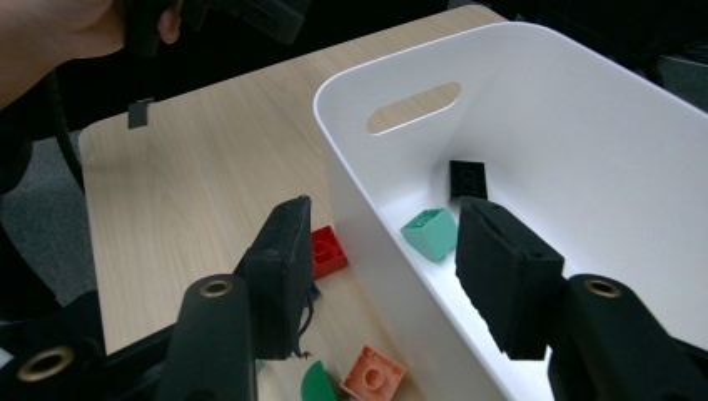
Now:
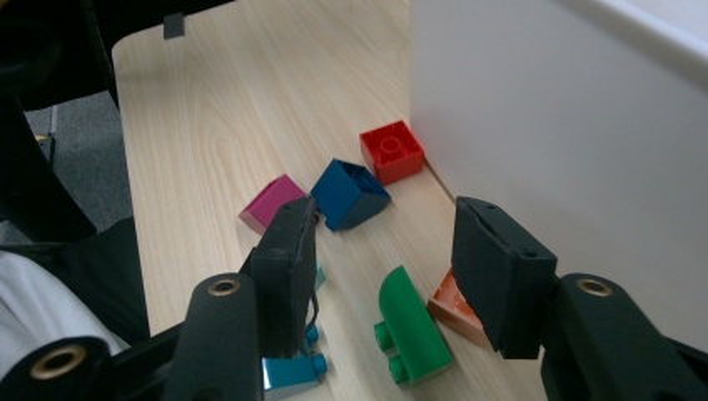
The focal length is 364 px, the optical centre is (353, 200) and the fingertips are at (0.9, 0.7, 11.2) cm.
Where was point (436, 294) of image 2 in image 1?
[346, 382]
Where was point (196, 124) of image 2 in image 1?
[157, 218]
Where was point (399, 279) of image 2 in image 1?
[316, 373]
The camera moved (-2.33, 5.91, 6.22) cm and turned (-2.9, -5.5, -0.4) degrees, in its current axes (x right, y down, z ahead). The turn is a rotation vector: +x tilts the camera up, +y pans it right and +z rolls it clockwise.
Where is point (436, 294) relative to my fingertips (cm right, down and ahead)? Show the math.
In image 1: (346, 382)
Lens distortion: small
Without the rotation = (346, 382) rotated by (2.9, 5.5, 0.4) degrees = (380, 360)
Shift in y = 360 - 294 = 66 px
Pixels from centre = 360 - 200 = 160 px
Depth = (focal length · move down - pixels from centre · move ahead) / shift = (364 · 5.91 - 160 · 6.22) / 66 = (2151.24 - 995.2) / 66 = 1156.04 / 66 = 17.5 cm
Right of the camera = (x - centre x) · depth / focal length = (436 - 353) · 17.5 / 364 = 4.0 cm
Down from the camera = (y - centre y) · depth / focal length = (294 - 200) · 17.5 / 364 = 4.5 cm
From the fingertips = (right, down, depth) - fingertips = (4.0, 4.5, 17.5) - (0.9, 0.7, 11.2) = (3.1, 3.8, 6.3) cm
Would closing now pinch that exact spot? no
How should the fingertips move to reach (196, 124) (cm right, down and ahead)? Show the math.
In image 1: (157, 218)
Lens distortion: small
Without the rotation = (157, 218) rotated by (2.9, 5.5, 0.4) degrees = (200, 198)
Shift in y = 198 - 124 = 74 px
Pixels from centre = 198 - 200 = -2 px
Depth = (focal length · move down - pixels from centre · move ahead) / shift = (364 · 5.91 - (-2) · 6.22) / 74 = (2151.24 - (-12.44)) / 74 = 2163.68 / 74 = 29.2 cm
Right of the camera = (x - centre x) · depth / focal length = (196 - 353) · 29.2 / 364 = -12.6 cm
Down from the camera = (y - centre y) · depth / focal length = (124 - 200) · 29.2 / 364 = -6.1 cm
From the fingertips = (right, down, depth) - fingertips = (-12.6, -6.1, 29.2) - (0.9, 0.7, 11.2) = (-13.5, -6.8, 18.0) cm
Would closing now pinch that exact spot? no
